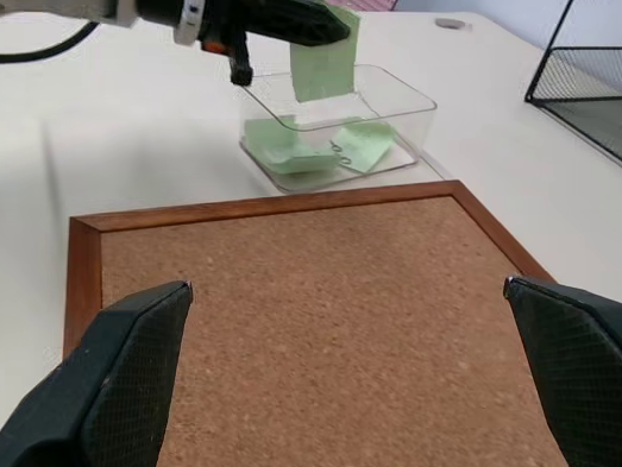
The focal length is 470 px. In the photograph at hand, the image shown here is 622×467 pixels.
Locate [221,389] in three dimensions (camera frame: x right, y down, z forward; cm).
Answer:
(-4.2, 7.4, 21.6)

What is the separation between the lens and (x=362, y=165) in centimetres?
40.0

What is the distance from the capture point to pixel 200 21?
28.6 cm

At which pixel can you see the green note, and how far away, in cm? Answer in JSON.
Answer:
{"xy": [325, 68], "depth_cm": 33.9}

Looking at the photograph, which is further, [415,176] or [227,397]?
[415,176]

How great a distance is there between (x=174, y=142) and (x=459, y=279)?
0.259 m

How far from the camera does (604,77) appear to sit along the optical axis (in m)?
0.599

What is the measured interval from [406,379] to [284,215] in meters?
0.141

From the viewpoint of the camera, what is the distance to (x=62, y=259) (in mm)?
279

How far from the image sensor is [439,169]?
0.418 m

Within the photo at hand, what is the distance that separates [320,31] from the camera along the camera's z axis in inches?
12.21

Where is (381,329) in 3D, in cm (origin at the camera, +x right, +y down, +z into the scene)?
(3.9, 5.4, 25.7)

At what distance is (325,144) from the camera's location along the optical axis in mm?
390

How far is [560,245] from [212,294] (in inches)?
10.34

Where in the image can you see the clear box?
(406, 117)

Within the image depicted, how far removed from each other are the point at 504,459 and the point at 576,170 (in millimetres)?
336

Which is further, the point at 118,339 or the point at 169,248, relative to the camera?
the point at 169,248

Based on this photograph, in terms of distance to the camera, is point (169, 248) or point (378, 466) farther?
point (169, 248)

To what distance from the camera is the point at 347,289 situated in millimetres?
278
